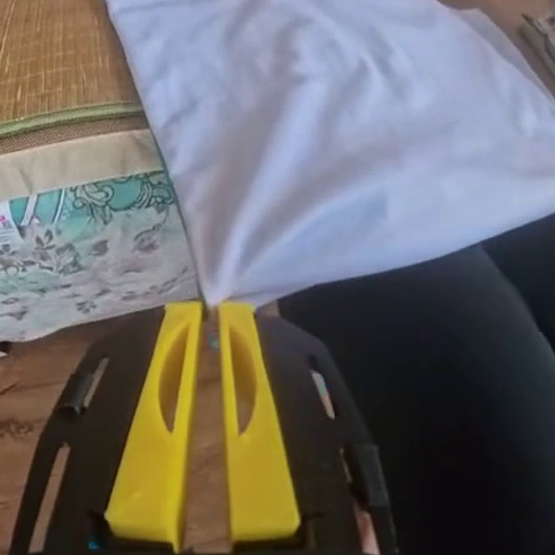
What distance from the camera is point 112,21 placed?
0.34m

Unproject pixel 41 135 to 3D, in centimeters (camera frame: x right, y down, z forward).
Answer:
(-19.4, -12.4, 25.9)

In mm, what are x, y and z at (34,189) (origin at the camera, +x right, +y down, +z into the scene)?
(-196, -76, 258)

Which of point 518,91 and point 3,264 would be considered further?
point 518,91

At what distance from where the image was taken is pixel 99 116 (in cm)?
28.0

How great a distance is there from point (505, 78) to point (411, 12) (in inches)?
6.27

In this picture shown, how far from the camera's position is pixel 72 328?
0.78 m

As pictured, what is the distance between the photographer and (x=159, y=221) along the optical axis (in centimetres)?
33.9

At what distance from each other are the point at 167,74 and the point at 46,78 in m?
0.12

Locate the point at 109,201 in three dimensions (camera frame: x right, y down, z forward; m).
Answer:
(-0.140, -0.066, 0.288)

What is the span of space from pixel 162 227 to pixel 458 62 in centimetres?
42.4

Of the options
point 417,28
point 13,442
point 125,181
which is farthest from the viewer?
point 13,442

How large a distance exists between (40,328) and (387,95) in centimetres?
55.1

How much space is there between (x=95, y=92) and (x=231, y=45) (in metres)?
0.15

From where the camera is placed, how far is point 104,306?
0.51 m

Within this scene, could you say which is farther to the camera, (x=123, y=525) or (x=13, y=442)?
(x=13, y=442)

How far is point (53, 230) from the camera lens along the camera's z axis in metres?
0.29

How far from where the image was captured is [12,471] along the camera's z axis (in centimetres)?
62.8

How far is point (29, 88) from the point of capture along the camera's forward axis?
0.27 m

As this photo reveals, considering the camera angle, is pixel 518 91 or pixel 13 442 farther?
pixel 13 442

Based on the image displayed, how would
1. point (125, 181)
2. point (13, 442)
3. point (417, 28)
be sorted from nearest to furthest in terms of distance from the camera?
point (125, 181) < point (417, 28) < point (13, 442)

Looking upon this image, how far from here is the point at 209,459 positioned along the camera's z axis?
76.4cm

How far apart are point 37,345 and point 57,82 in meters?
0.68
